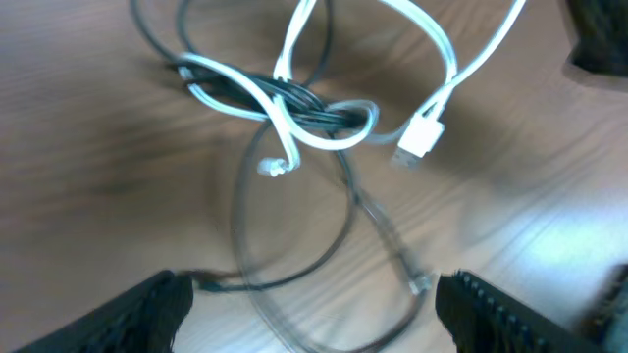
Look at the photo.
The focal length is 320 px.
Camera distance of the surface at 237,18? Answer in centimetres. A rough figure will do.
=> I'd say 33 cm.
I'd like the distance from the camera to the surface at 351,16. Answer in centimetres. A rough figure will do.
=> Somewhere near 40 cm.
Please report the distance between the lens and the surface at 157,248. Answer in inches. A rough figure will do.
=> The depth is 9 in.
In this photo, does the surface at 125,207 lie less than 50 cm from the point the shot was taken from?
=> yes
